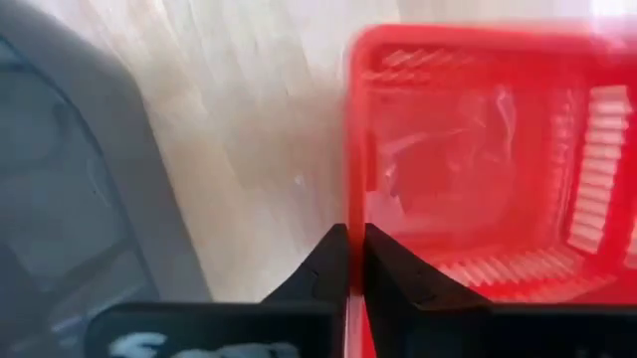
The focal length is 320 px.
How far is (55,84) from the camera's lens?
0.125 m

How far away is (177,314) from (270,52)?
12.4 cm

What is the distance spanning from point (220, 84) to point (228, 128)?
1.9 centimetres

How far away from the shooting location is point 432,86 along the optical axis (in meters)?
0.138

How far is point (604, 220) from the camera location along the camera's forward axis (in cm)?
16.1

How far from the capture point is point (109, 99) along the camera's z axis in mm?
130

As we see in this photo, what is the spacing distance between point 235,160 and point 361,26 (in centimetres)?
8.1

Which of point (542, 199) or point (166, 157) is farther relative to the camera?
point (542, 199)

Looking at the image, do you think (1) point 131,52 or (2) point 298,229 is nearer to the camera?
(1) point 131,52

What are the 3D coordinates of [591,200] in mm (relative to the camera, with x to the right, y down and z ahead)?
(138, 10, 162)

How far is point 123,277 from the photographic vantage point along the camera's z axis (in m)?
0.145

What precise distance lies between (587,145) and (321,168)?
13.2 centimetres

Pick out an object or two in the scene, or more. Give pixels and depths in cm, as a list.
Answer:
- perforated red basket [478, 158]: 15.0 cm

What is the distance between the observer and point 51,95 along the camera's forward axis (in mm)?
126

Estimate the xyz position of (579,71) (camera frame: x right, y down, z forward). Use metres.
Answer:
(0.118, -0.050, 0.145)

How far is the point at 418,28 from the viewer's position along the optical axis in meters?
0.131

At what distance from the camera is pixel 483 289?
0.155 meters
